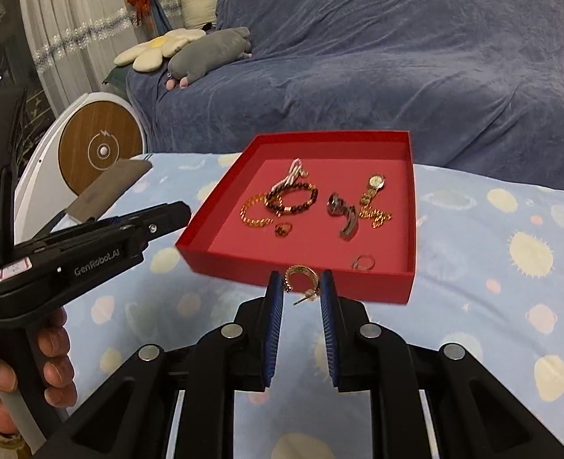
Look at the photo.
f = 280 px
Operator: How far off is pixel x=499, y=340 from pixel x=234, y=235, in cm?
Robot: Approximately 31.8 centimetres
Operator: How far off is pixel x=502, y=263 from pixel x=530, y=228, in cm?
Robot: Approximately 7.8 centimetres
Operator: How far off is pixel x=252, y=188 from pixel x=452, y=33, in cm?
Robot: Approximately 99.6 centimetres
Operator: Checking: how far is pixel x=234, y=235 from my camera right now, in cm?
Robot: Approximately 34.6 centimetres
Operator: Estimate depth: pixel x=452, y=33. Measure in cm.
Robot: Approximately 68.9 centimetres
